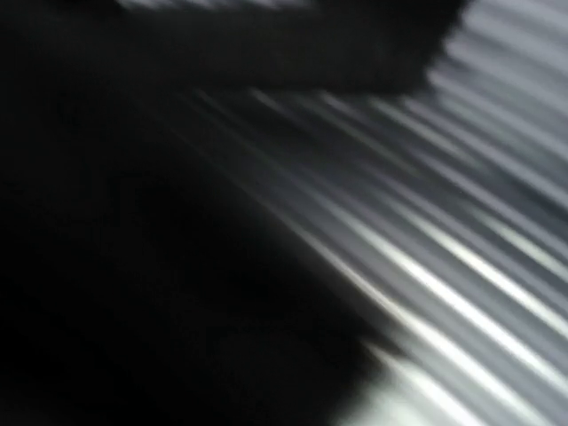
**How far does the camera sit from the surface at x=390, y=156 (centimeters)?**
About 5.2 cm.

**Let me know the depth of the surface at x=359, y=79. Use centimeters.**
About 5.3 cm.

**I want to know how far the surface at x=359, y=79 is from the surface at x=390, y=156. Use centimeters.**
About 1.0 cm.

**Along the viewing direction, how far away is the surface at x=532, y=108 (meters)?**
About 0.046 m.

